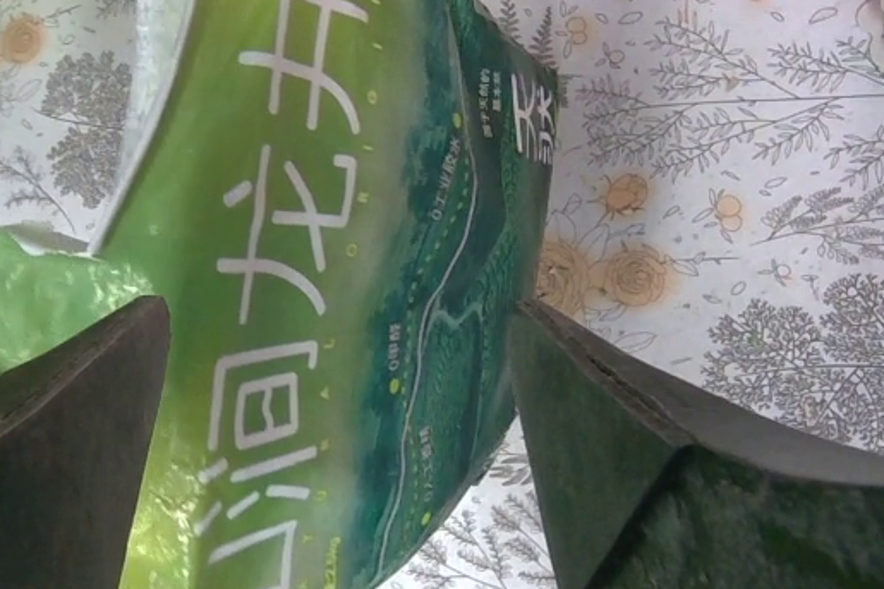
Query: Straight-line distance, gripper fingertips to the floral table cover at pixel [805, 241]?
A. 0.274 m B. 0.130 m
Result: A.
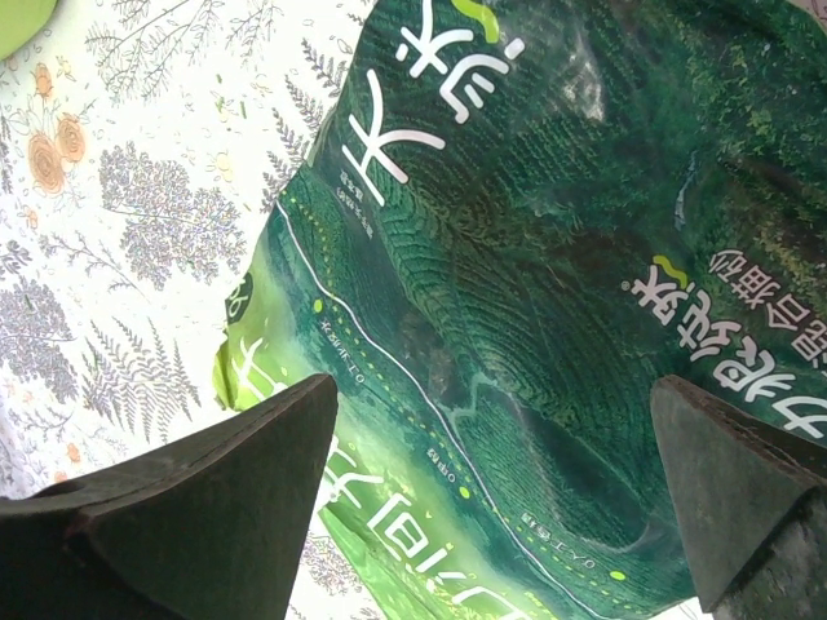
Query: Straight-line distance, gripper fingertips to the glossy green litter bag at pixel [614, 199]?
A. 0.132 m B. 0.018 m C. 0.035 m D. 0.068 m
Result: D.
